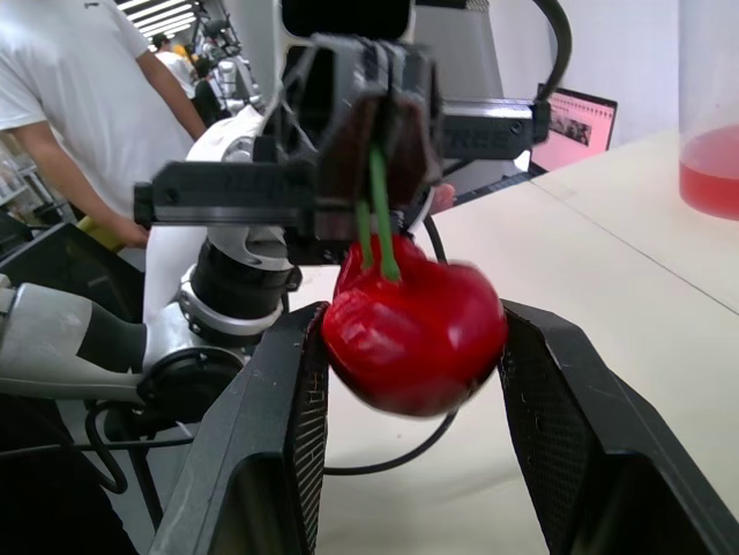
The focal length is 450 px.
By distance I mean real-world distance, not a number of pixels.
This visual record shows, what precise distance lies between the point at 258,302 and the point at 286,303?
34 millimetres

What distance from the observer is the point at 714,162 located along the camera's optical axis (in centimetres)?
44.7

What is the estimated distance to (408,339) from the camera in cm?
7.4

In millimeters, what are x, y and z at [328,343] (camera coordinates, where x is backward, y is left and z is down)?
(-81, 8, 12)

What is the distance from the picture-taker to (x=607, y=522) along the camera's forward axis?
6.0cm

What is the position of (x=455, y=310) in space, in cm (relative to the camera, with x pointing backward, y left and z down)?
(-7.7, -1.4, 0.5)

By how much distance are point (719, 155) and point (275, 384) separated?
53.2cm

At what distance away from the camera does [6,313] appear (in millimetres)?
242

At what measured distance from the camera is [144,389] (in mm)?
278

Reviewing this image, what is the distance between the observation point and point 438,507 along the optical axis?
298 mm

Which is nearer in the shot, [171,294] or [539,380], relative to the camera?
[539,380]

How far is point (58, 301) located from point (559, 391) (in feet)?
0.951

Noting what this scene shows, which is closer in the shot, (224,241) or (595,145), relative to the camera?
(224,241)

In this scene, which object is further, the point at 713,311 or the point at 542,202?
the point at 542,202

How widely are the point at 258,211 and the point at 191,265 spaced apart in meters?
0.206

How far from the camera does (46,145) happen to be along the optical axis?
1066 mm

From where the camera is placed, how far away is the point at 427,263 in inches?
3.49
